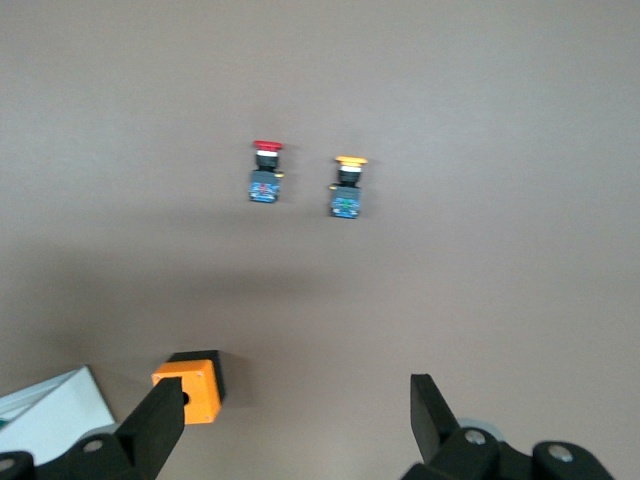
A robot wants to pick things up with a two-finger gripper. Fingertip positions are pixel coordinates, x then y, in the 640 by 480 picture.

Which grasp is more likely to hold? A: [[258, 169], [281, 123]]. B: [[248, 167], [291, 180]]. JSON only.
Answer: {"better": "B", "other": "finger_hits_object"}

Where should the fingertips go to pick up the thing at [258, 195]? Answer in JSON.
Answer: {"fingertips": [[248, 170], [291, 175]]}

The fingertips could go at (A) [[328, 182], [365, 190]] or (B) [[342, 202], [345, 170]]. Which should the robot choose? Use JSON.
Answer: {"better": "A", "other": "too_narrow"}

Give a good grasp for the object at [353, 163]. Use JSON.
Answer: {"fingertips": [[324, 184], [367, 189]]}

